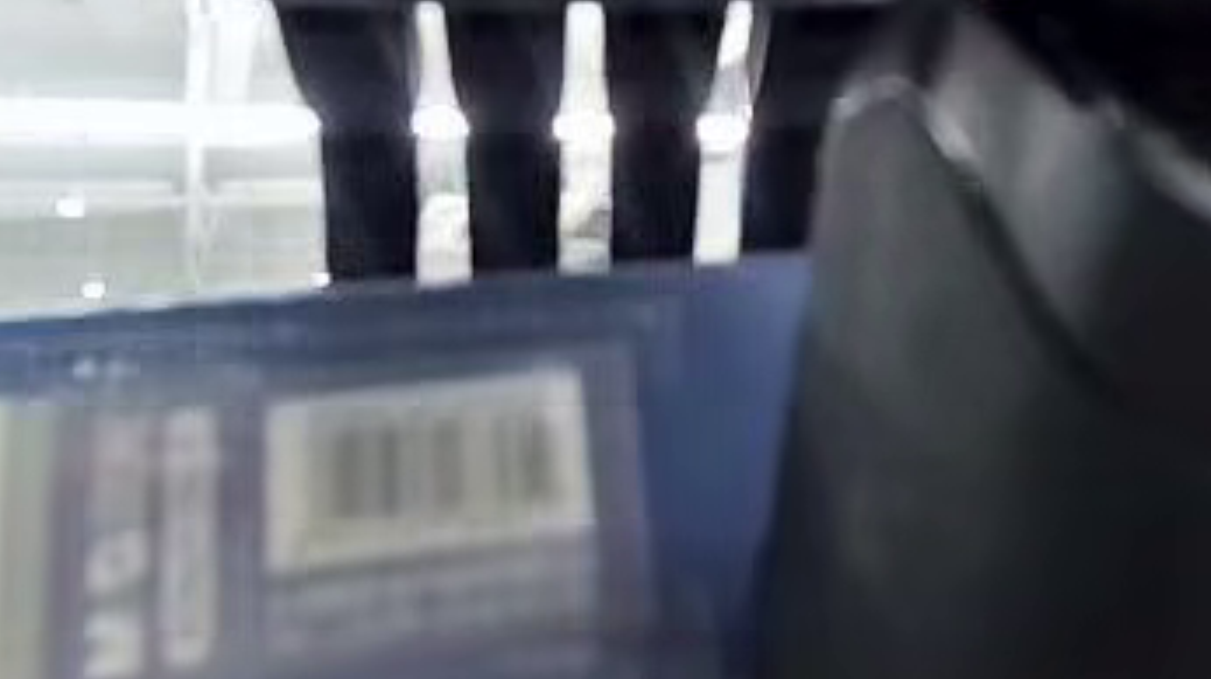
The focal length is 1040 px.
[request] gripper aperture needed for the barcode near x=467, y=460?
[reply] 12 mm
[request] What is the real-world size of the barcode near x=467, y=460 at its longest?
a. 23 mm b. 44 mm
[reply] a.
